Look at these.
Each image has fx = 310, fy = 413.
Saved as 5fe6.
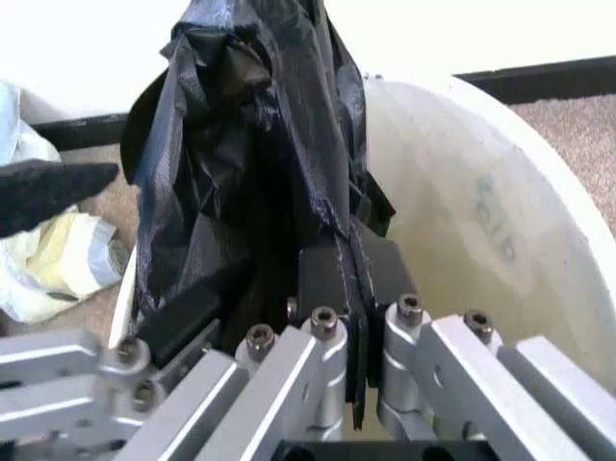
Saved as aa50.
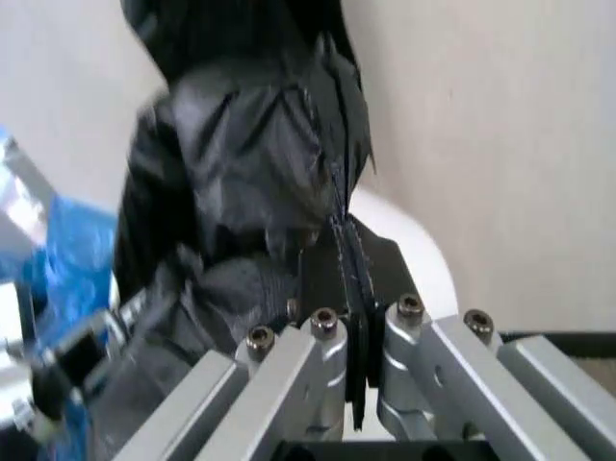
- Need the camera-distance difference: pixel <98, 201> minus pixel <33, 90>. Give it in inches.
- Approximately 5.2 inches.
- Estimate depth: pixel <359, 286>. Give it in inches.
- Approximately 4.3 inches.
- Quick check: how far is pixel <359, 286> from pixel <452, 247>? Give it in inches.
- Approximately 17.7 inches.
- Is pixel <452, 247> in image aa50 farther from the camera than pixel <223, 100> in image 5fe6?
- Yes.
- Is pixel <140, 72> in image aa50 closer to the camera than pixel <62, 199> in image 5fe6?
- No.
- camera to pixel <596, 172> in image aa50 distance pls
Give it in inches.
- Approximately 14.8 inches.
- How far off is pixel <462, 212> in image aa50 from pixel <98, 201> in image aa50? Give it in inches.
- Approximately 27.2 inches.
